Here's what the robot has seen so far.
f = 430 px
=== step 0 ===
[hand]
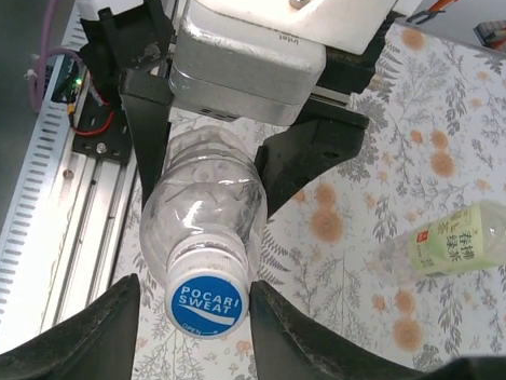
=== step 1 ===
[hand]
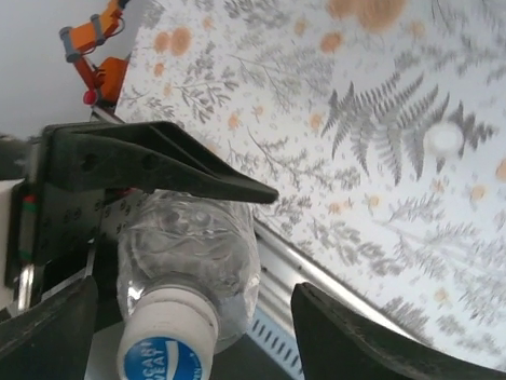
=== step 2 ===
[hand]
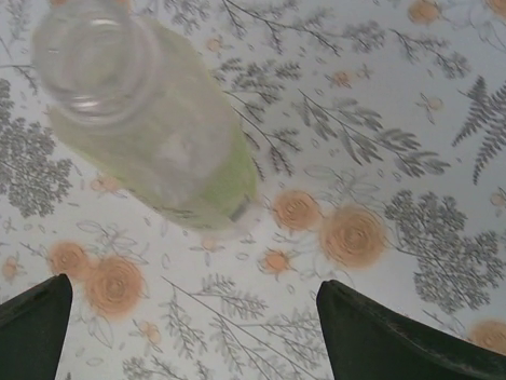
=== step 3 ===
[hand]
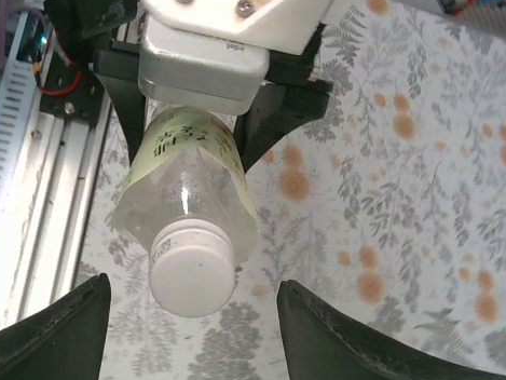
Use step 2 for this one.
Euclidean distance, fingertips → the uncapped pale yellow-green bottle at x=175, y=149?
About 5.0cm.

